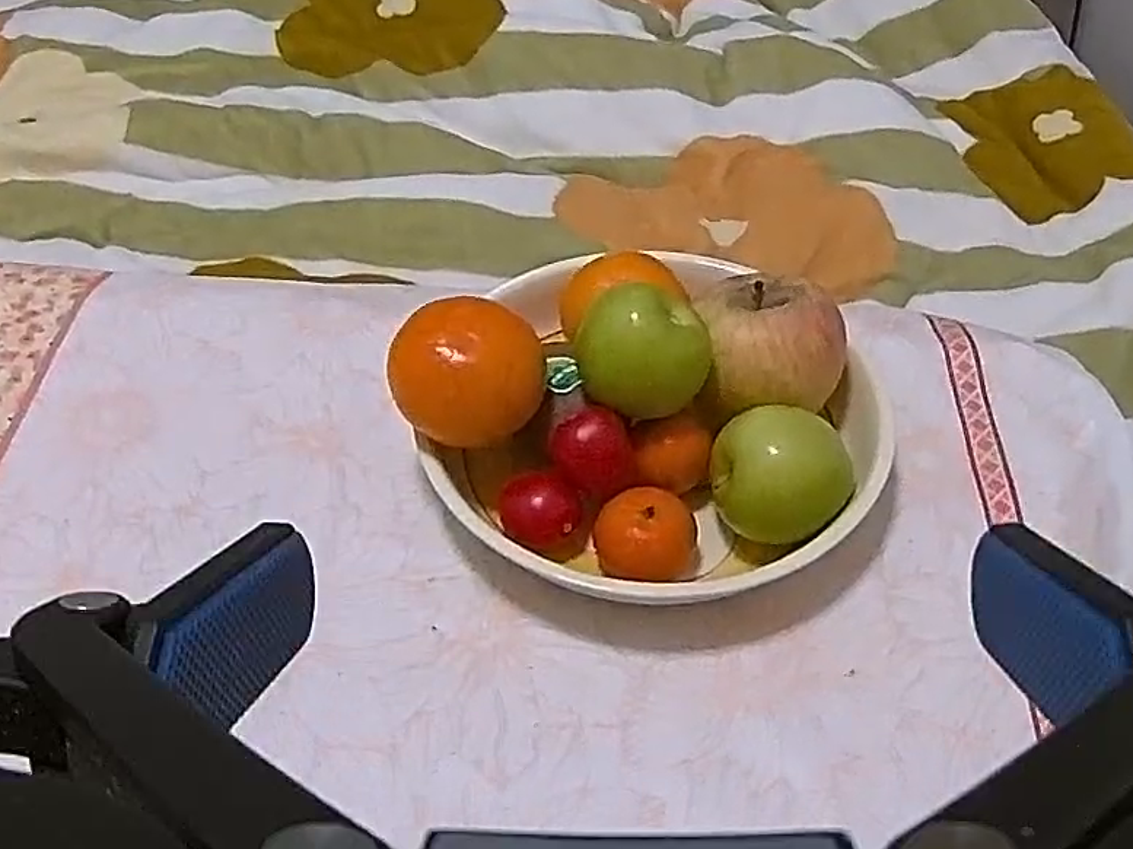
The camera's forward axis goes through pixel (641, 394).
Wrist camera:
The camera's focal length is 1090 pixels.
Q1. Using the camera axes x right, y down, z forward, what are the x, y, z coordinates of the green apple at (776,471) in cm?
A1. [5.5, 7.1, 40.4]

